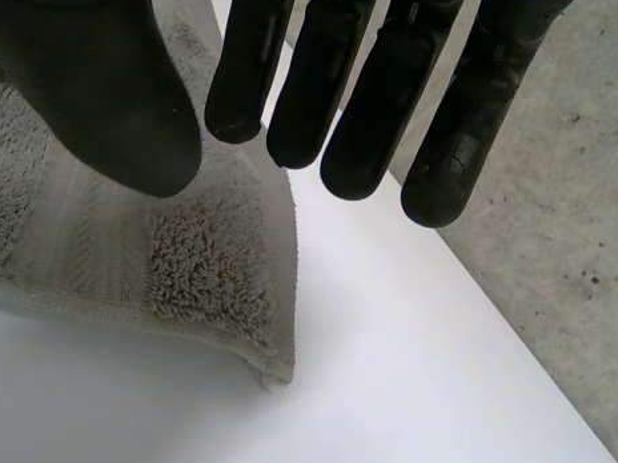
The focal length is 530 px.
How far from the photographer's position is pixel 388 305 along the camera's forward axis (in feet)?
0.977

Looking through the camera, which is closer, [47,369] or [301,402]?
[47,369]

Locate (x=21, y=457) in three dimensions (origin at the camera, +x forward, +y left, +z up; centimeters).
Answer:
(10.8, 6.1, -4.8)

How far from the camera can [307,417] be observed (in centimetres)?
18.0

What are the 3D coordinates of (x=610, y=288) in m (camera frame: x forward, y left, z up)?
(0.438, -0.242, -0.045)

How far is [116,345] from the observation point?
141 mm

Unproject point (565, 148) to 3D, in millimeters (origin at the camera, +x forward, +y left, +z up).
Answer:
(455, -217, 71)

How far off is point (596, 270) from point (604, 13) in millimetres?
212

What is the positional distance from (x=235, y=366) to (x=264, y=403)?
0.049 feet

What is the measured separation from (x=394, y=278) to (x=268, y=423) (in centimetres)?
18.6

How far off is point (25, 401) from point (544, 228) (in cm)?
44.0

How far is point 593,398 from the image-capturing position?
0.444 m

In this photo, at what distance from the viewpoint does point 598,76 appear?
442mm

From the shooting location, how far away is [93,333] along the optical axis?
0.455 ft

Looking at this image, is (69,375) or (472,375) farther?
(472,375)

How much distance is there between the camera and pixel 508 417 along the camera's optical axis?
1.055ft

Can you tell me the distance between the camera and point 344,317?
249 mm

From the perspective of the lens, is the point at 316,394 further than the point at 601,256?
No

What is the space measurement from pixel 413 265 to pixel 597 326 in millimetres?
178

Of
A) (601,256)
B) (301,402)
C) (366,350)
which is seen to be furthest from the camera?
(601,256)

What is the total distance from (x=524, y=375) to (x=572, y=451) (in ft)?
0.186

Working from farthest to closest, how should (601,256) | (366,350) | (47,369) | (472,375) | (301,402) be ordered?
(601,256) → (472,375) → (366,350) → (301,402) → (47,369)

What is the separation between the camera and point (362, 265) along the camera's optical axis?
12.28 inches
